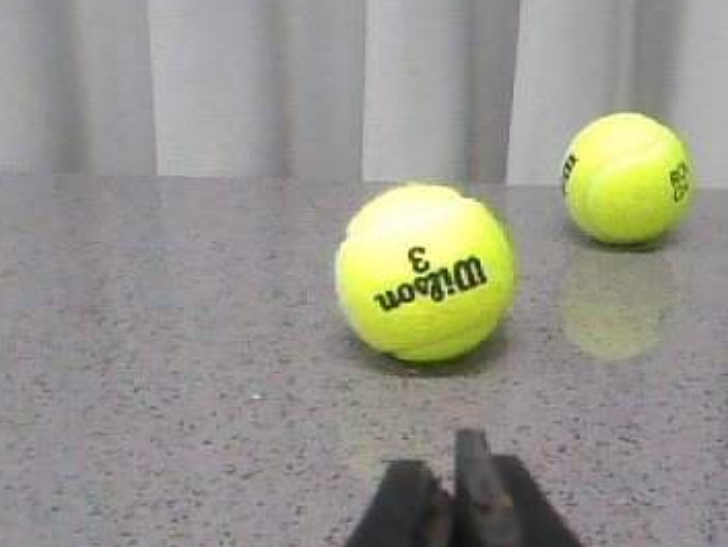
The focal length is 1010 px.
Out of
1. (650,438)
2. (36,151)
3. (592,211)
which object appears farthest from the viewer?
(36,151)

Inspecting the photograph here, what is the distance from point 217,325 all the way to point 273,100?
26.1 centimetres

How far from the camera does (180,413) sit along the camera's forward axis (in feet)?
1.189

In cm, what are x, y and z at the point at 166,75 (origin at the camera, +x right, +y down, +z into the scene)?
(-12.4, -12.4, 65.4)

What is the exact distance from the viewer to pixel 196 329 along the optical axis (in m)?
0.437

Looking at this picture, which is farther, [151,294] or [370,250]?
[151,294]

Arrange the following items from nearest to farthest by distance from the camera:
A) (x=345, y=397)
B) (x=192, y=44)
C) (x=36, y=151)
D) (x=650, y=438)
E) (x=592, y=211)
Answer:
(x=650, y=438)
(x=345, y=397)
(x=592, y=211)
(x=192, y=44)
(x=36, y=151)

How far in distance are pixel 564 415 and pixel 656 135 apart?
0.698 ft

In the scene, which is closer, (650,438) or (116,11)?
(650,438)

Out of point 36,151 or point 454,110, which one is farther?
point 36,151

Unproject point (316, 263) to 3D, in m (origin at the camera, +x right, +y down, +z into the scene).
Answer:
(-0.024, -0.005, 0.515)

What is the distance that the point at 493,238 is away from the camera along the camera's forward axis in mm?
377

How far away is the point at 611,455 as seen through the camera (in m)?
0.321

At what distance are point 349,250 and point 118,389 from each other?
0.099 m

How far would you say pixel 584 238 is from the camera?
1.786 ft

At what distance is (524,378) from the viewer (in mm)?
378

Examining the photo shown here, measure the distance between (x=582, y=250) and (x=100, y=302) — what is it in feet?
0.787

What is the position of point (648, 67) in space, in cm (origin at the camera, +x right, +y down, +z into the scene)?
(18.0, -13.0, 63.0)

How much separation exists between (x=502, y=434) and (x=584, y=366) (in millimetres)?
65

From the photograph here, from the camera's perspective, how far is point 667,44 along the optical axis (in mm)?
625

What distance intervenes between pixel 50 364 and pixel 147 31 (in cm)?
30.7

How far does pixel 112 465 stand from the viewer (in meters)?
0.330

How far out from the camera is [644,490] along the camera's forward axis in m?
0.300
